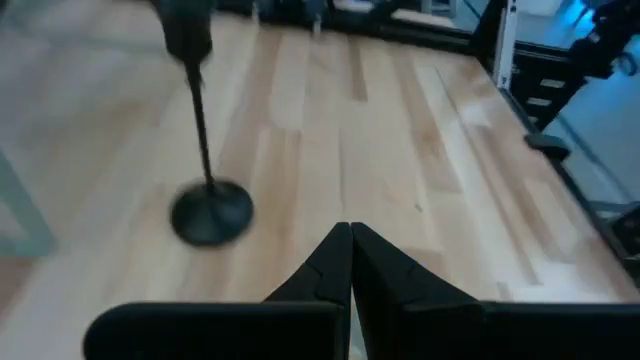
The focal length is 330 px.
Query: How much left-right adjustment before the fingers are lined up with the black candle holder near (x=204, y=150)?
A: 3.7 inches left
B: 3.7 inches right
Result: A
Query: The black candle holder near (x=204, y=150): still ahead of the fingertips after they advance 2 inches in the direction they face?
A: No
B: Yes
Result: B
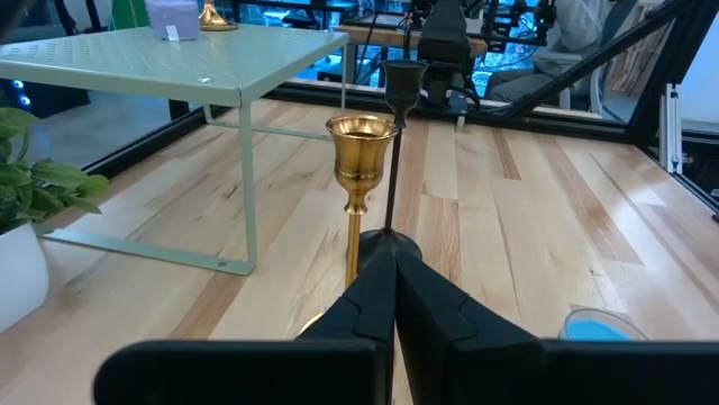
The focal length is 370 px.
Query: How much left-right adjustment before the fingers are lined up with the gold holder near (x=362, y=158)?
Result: 0.4 inches left
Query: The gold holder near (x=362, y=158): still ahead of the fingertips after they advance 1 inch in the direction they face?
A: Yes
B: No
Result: A
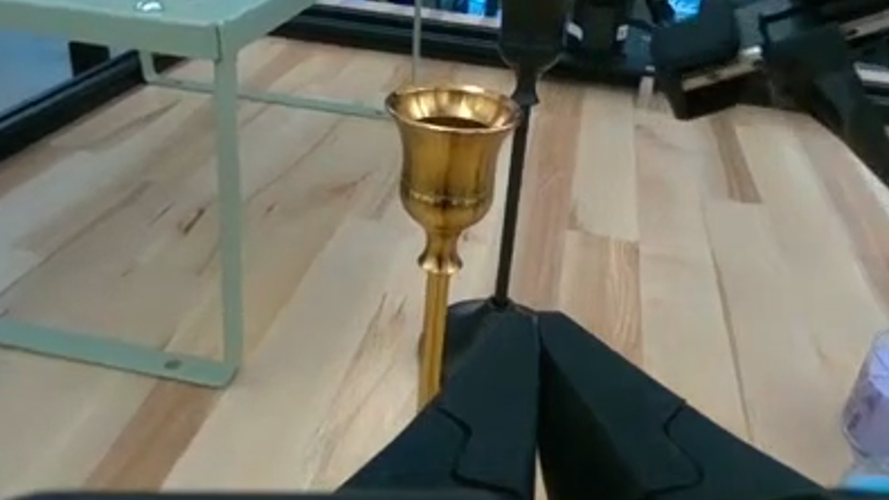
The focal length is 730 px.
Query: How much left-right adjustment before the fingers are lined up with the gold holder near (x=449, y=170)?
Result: 0.6 inches left
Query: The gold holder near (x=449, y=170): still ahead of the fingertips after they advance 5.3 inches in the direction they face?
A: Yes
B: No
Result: B
